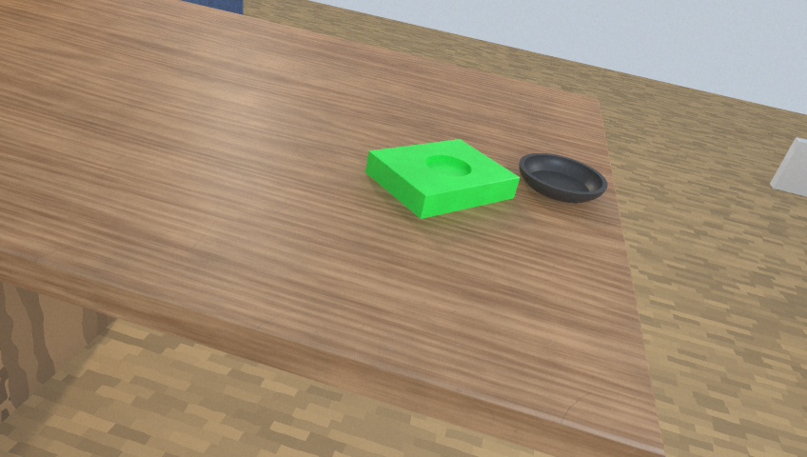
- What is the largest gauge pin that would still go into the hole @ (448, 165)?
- 43 millimetres
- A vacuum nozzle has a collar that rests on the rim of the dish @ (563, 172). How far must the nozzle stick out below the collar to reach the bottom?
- 14 millimetres
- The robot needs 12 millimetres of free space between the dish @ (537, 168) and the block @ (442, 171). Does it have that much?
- yes
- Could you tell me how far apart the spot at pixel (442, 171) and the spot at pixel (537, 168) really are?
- 130 millimetres
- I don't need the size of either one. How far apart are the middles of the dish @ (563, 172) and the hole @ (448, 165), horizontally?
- 127 millimetres
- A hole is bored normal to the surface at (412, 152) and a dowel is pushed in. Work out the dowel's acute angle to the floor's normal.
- 0°
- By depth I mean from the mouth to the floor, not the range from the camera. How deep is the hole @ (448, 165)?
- 6 millimetres
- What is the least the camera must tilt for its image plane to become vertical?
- 31°
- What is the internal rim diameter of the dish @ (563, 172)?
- 79 millimetres
